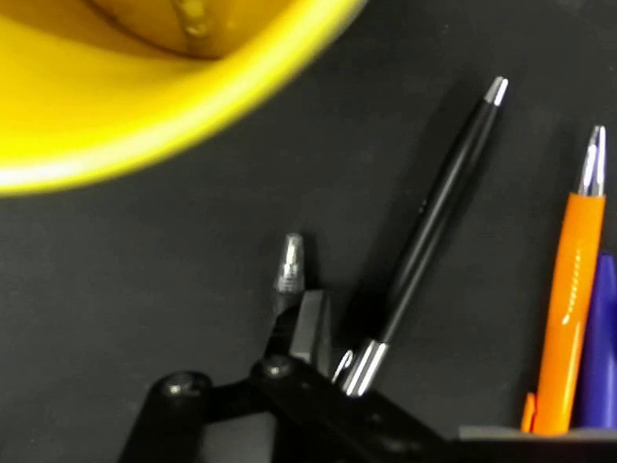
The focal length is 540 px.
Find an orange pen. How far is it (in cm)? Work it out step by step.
Location: (549, 406)
Opposite edges: (552, 276), (592, 284)
Apparent span = sqrt((592 - 552)**2 + (284 - 276)**2) = 41 px
Real span ~ 1.1 cm
Distance = focal length * real span / apparent span = 540 * 1.1 / 41 = 14.5 cm
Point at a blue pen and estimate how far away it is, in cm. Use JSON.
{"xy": [598, 407], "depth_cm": 15.7}
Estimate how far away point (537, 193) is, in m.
0.145
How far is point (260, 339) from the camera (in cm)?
16.2
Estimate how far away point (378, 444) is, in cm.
8.6
